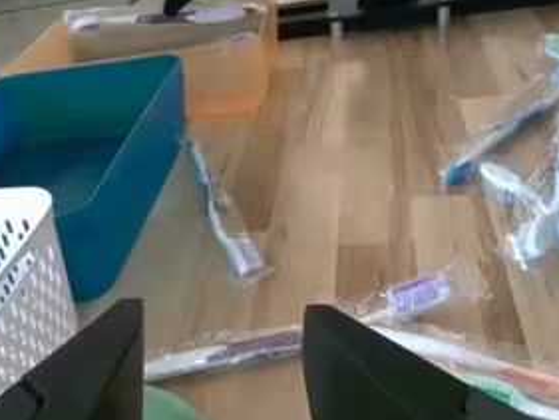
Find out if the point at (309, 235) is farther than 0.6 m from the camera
Nope
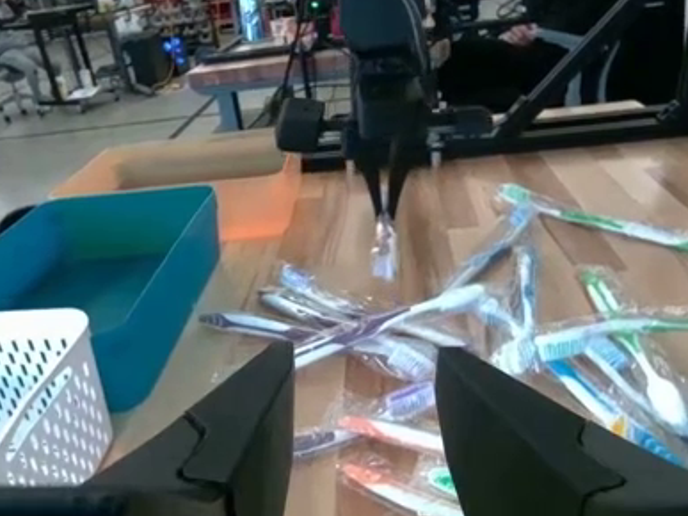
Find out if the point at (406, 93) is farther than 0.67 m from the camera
Nope
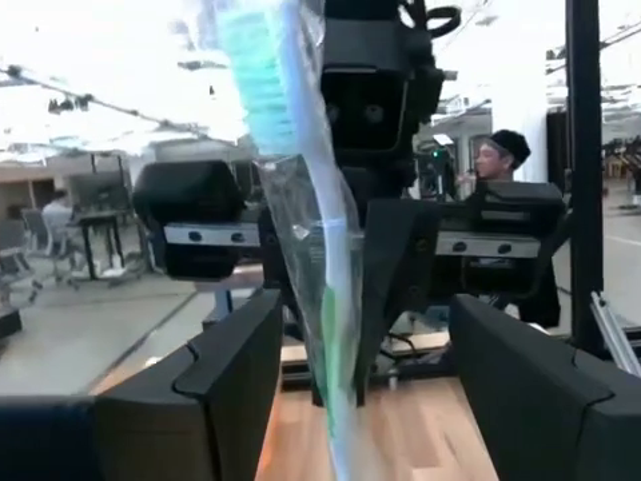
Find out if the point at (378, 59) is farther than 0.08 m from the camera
Yep
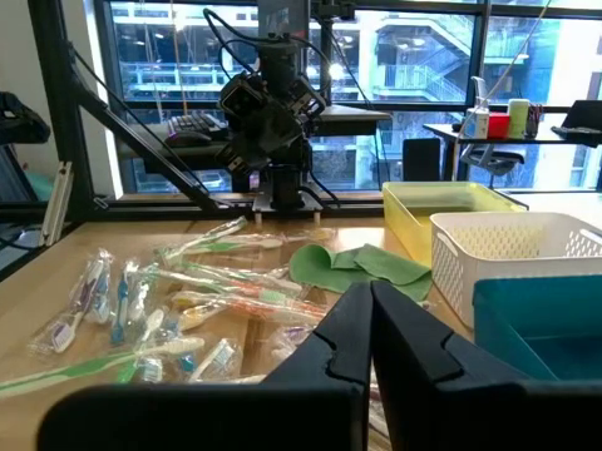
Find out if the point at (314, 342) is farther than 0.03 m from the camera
Yep
